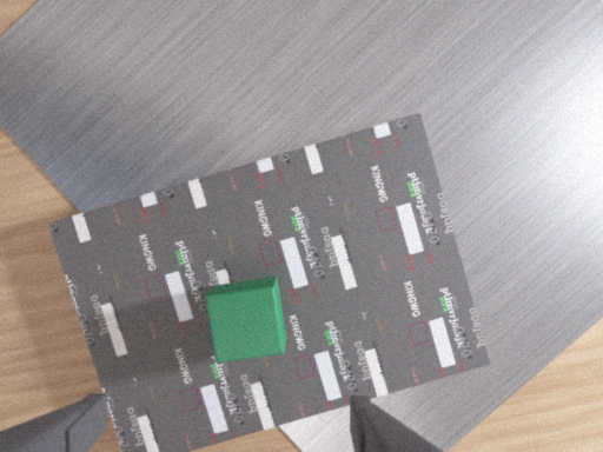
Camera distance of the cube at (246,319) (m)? About 0.292 metres
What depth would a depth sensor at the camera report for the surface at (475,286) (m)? About 0.348 metres
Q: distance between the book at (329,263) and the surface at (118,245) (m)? About 0.129 metres
